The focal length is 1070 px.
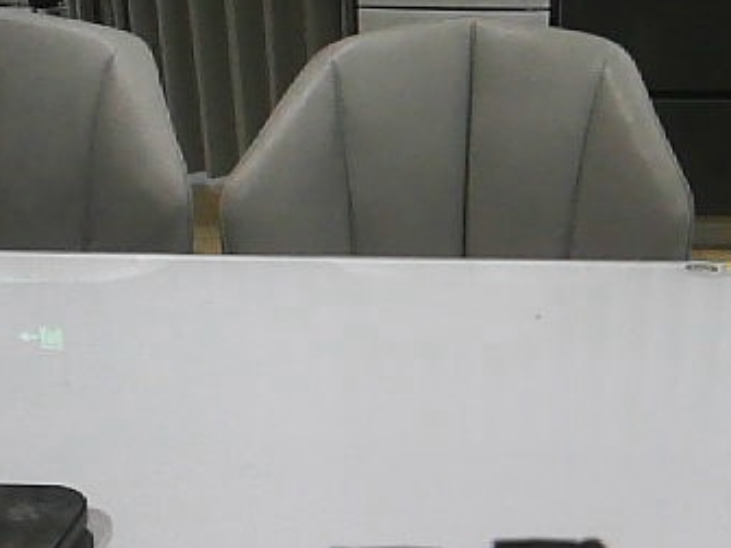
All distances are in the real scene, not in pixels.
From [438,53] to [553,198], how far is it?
21.1 centimetres

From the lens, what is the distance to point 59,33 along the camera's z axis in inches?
48.43

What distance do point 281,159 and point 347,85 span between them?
118mm

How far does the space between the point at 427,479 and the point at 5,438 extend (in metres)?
0.238

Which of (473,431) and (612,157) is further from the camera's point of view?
(612,157)

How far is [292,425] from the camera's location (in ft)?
2.004

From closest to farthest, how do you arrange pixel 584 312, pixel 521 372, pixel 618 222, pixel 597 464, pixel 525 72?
pixel 597 464 < pixel 521 372 < pixel 584 312 < pixel 618 222 < pixel 525 72

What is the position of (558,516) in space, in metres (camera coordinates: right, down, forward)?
(0.093, 0.118, 0.510)

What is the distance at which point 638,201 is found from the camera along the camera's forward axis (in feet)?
3.470

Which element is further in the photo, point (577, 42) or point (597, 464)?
point (577, 42)

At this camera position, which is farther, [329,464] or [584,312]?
[584,312]

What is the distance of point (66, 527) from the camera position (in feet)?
1.441

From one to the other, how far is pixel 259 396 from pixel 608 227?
0.556 metres

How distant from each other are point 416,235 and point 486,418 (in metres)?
0.599

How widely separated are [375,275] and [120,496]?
14.36 inches

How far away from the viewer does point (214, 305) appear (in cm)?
80.7

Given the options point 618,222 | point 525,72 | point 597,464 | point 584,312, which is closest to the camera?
point 597,464

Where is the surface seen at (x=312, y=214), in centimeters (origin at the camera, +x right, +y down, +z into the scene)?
(-5.7, -6.4, 116.0)

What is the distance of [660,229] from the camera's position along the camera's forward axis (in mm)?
1038

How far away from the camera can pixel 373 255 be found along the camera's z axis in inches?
47.04

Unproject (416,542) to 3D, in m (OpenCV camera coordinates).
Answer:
(0.024, 0.125, 0.491)

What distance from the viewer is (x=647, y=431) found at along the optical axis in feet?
1.942

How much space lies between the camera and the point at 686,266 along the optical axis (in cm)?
86.1
